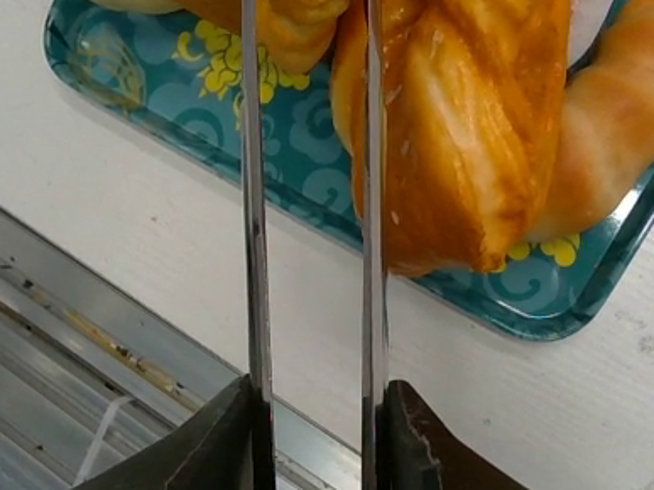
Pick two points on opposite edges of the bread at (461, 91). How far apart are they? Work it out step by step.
Actual size ≈ 4.4 cm
Endpoints: (386, 91), (561, 91)
Size in the image = 561 - 386 = 175 px
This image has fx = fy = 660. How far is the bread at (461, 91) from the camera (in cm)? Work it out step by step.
Depth = focal length × actual size / size in the image = 660 × 4.4 / 175 = 16.6 cm
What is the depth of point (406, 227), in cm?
17.2
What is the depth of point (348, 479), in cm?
28.4
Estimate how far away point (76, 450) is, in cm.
32.0
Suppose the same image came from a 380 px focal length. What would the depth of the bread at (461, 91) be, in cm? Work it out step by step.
Depth = focal length × actual size / size in the image = 380 × 4.4 / 175 = 9.6 cm
